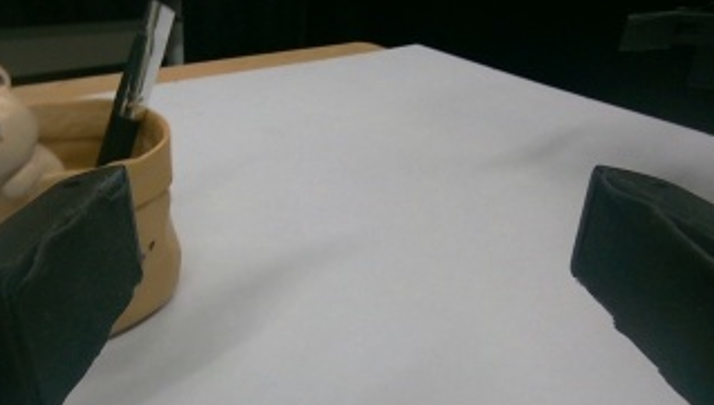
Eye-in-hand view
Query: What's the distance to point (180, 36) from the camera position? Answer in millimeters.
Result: 1810 mm.
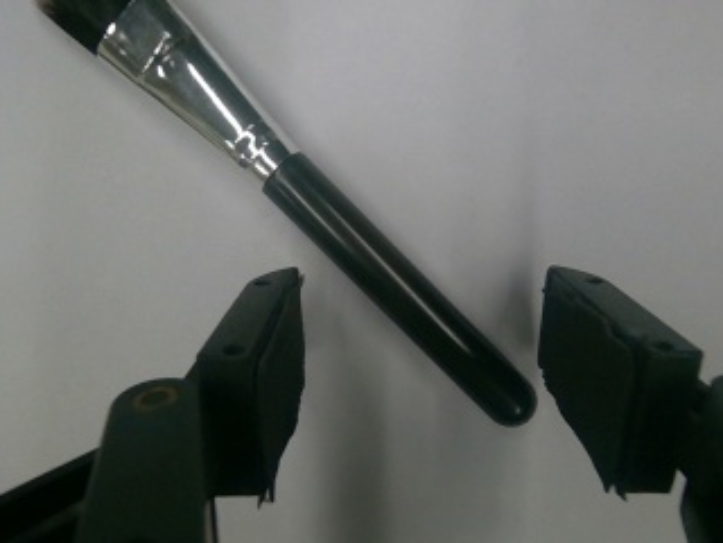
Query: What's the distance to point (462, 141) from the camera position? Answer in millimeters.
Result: 108 mm.
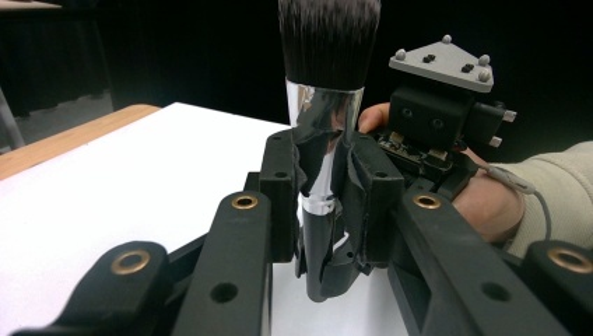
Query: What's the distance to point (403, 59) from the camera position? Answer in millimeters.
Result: 184 mm.
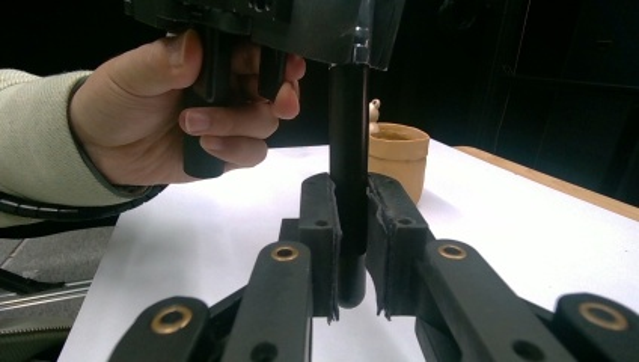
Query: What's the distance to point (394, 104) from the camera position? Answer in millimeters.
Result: 1109 mm.
